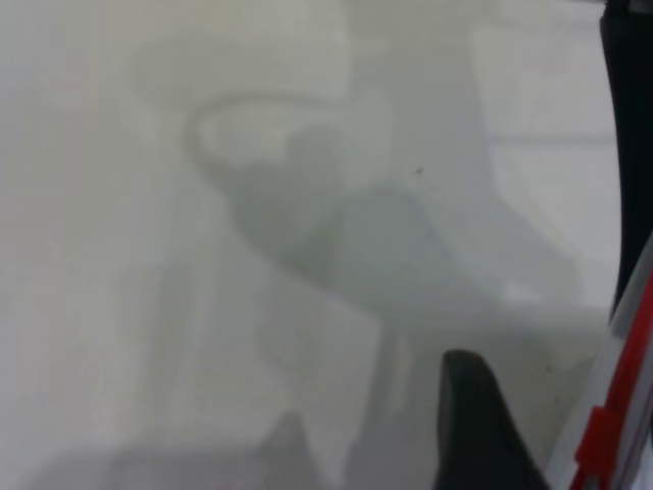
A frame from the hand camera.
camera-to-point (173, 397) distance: 223 mm
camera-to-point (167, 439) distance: 217 mm
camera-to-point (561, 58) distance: 334 mm
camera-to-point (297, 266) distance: 252 mm
